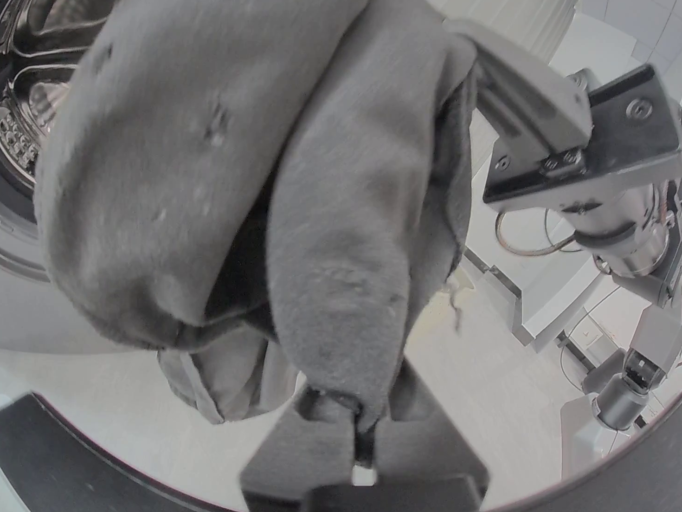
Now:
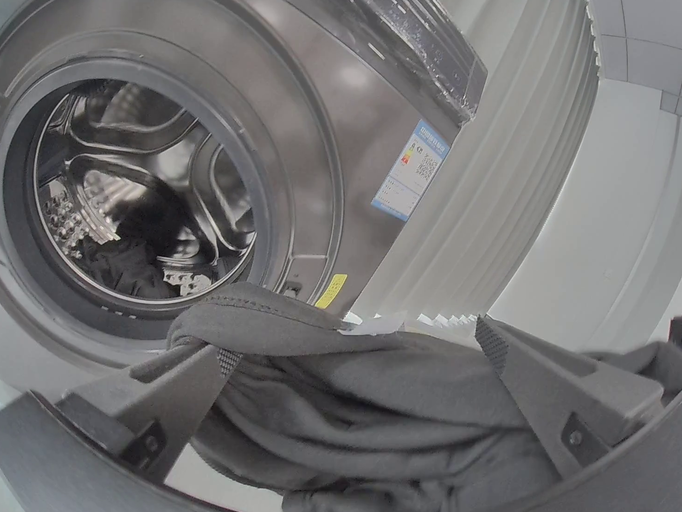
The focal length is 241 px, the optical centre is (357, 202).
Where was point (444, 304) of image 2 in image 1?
hidden
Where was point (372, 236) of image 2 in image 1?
hidden
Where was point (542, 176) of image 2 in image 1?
hidden
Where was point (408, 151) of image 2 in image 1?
hidden
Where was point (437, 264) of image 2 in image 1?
hidden
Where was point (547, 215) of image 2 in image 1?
hidden
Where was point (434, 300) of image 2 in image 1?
hidden
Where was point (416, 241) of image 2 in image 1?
hidden
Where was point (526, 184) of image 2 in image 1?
hidden
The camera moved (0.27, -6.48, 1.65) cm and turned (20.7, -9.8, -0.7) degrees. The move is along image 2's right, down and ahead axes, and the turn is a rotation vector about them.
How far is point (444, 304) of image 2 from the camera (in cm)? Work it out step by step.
In image 1: hidden, so can't triangulate
Depth by eye ≈ 147.3 cm
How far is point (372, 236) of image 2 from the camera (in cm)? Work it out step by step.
In image 1: hidden, so can't triangulate
Depth by eye ≈ 28.4 cm
